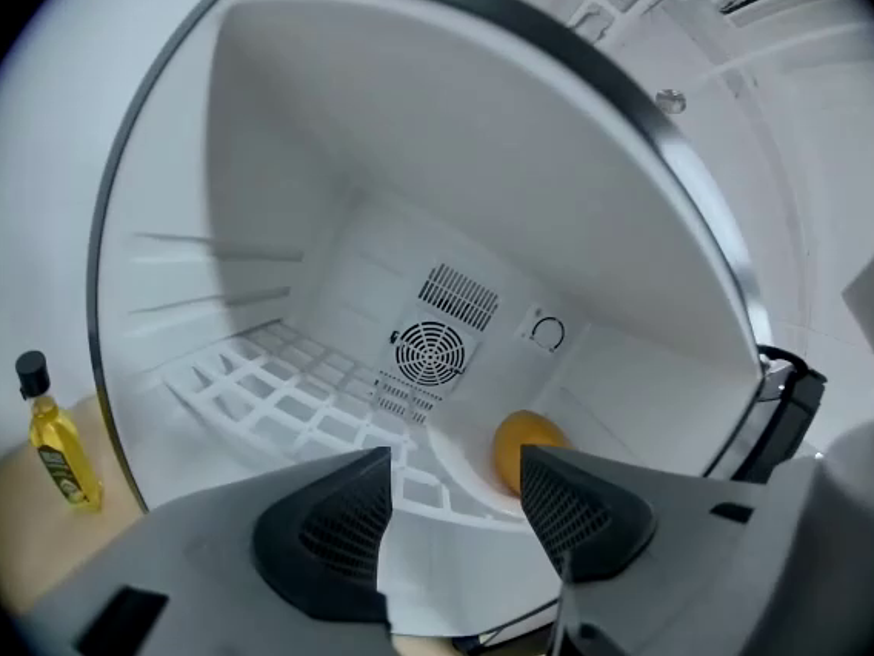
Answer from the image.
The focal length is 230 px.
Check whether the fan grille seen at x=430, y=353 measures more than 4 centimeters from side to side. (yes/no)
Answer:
yes
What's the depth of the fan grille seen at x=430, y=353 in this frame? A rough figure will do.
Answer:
26 centimeters
